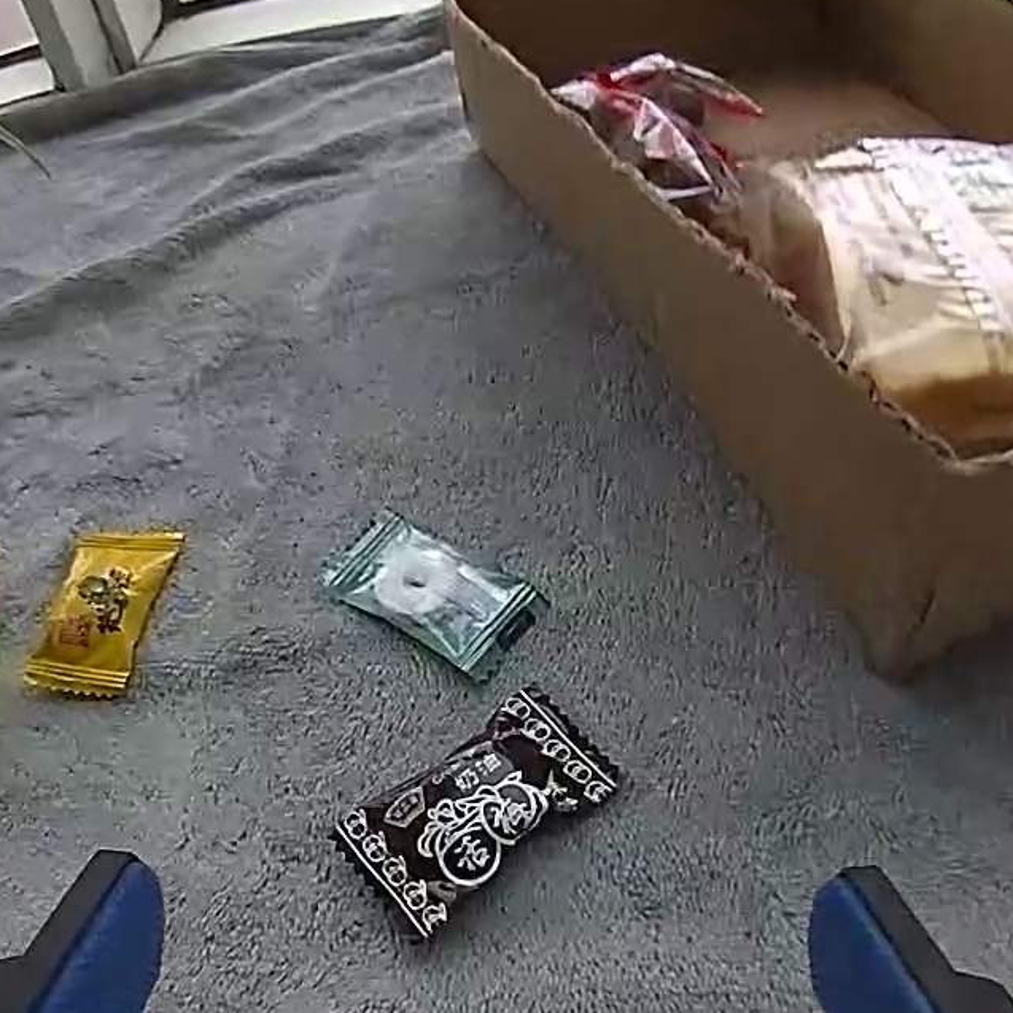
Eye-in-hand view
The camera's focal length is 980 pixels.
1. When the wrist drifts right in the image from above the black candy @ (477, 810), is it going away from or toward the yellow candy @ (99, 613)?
Away from
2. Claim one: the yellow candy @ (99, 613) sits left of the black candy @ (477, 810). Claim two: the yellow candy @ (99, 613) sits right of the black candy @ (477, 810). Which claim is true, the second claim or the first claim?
The first claim
